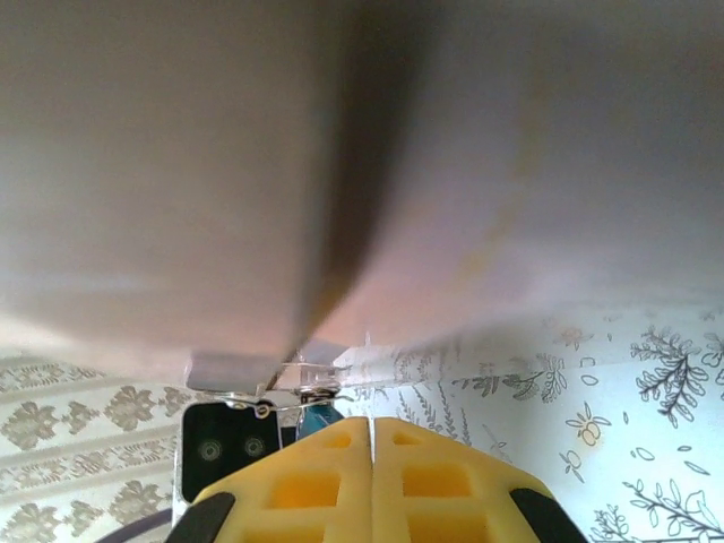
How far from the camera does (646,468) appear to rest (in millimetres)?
116

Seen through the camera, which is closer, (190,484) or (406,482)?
(406,482)

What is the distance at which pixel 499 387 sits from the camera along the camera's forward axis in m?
0.183

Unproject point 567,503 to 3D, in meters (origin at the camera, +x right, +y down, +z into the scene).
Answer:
(0.069, 0.079, 0.149)

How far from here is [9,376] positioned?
66.0 cm

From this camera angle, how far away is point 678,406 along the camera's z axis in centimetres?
10.5

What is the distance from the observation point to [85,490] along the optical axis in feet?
2.119

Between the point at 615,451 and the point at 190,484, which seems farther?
the point at 190,484

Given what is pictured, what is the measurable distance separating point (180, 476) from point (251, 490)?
0.438ft

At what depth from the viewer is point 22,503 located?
0.625 metres

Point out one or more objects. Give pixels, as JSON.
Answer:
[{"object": "teal scrap", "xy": [317, 416]}]

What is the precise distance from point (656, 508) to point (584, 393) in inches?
1.32

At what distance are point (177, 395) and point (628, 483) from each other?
0.708 m

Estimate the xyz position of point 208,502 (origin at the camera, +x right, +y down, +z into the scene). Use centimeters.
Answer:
(-2.2, 3.2, 6.1)

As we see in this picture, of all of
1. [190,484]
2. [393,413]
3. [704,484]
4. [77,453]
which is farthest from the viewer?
[77,453]

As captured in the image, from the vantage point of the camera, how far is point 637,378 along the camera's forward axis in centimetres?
11.6

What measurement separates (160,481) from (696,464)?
2.439 ft

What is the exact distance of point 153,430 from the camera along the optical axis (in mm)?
686
